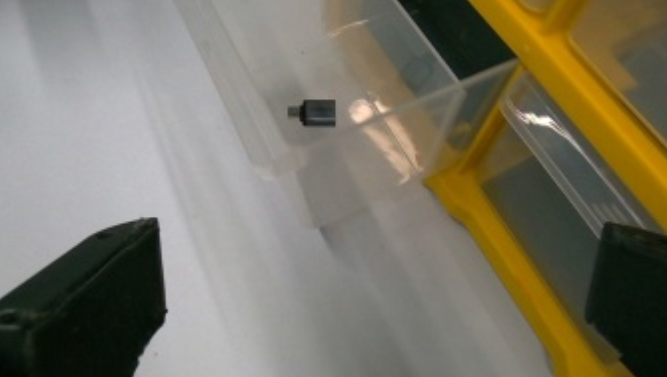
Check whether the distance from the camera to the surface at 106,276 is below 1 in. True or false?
false

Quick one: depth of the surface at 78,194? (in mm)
244

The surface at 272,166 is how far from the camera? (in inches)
5.6

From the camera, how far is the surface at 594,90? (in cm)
13.3

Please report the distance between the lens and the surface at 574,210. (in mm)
172

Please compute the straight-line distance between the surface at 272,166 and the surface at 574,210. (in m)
0.120

